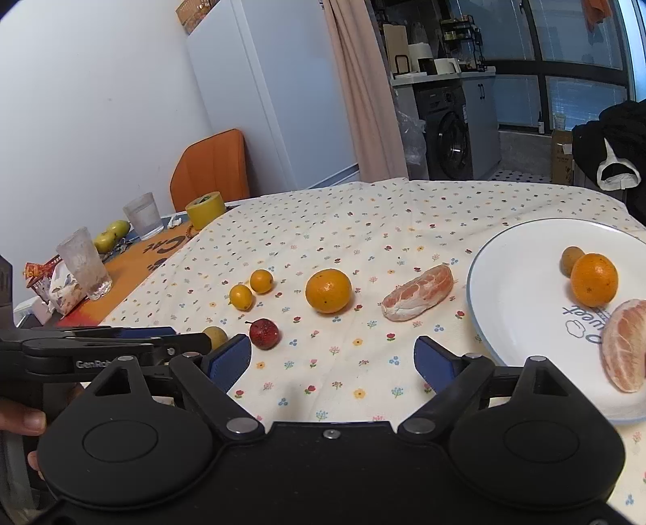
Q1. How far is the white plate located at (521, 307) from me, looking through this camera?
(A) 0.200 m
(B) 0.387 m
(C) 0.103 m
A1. A

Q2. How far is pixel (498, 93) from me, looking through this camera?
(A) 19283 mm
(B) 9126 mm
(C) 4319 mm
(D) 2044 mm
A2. D

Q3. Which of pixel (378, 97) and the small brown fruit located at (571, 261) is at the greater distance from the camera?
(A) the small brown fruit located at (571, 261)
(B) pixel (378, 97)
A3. B

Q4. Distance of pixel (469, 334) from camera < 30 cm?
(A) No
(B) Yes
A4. B

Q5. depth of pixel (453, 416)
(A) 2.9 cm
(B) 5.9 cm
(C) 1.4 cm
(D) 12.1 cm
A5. B

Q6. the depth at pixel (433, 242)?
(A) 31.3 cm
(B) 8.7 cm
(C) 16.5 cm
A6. A

